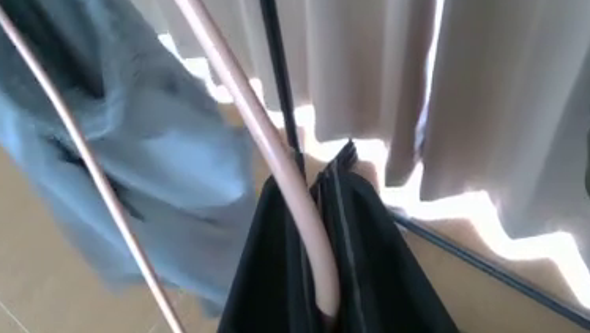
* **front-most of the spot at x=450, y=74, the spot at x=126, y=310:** The spot at x=450, y=74.
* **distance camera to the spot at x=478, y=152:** 91 cm.
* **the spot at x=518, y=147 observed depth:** 83 cm.
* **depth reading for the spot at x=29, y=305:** 118 cm.
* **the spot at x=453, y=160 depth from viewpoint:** 95 cm.
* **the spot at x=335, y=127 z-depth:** 101 cm.
